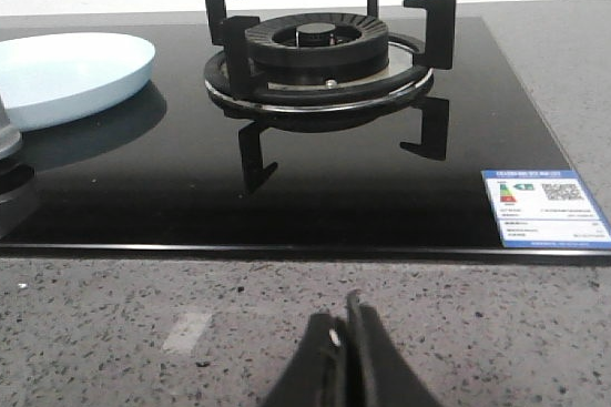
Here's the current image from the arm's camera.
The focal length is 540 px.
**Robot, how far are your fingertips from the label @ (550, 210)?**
roughly 16 cm

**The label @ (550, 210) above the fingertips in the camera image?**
yes

